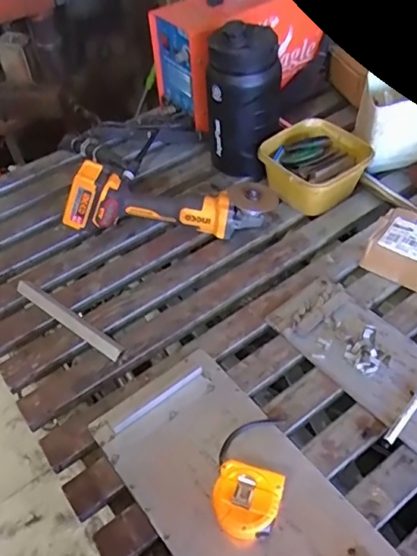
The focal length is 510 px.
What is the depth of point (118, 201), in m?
0.88
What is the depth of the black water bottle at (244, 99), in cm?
96.7
